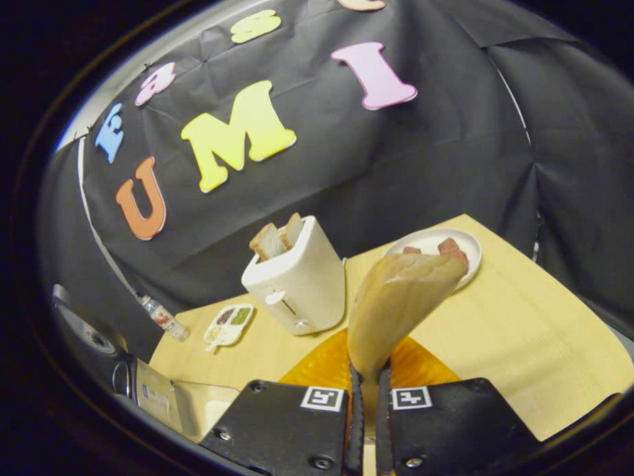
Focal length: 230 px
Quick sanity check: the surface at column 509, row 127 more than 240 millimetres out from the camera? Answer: yes
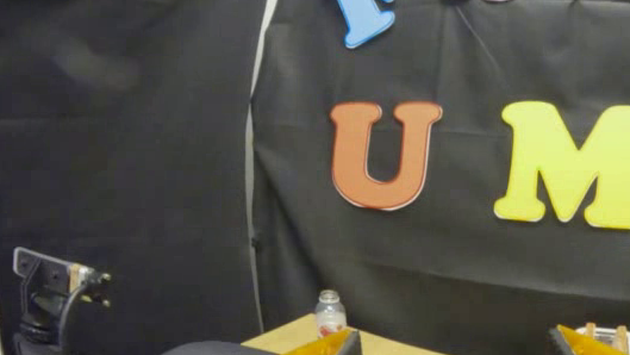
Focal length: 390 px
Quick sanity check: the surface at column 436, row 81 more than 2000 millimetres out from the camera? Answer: no
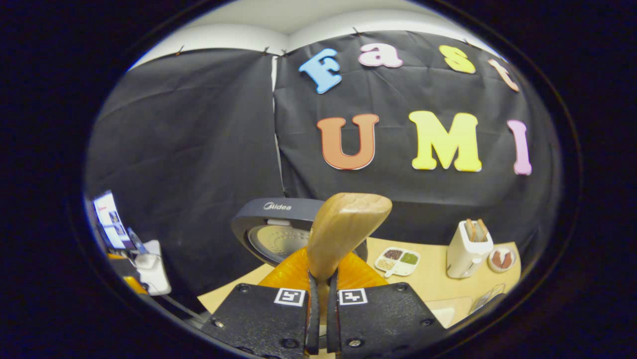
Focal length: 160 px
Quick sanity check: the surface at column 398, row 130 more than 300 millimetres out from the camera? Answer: yes
